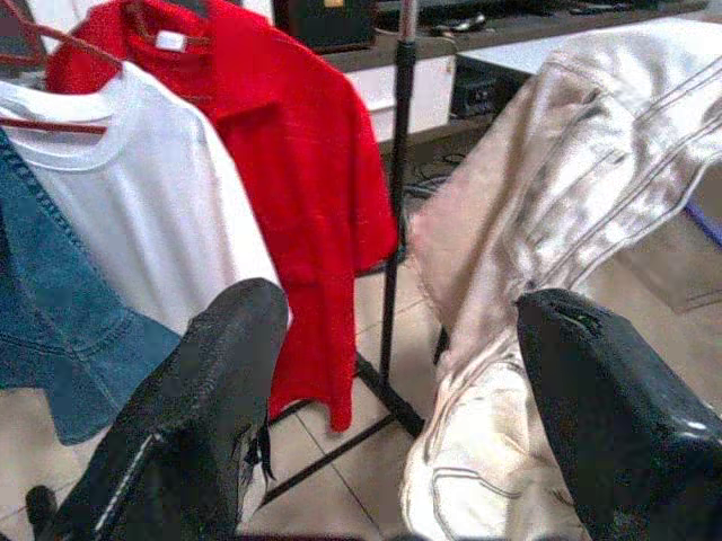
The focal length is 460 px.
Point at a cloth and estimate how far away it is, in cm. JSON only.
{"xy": [602, 145], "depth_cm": 32.1}
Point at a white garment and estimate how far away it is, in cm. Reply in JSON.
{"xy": [151, 194], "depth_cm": 40.5}
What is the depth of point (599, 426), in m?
0.070
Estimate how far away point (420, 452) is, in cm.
32.8
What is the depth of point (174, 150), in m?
0.378
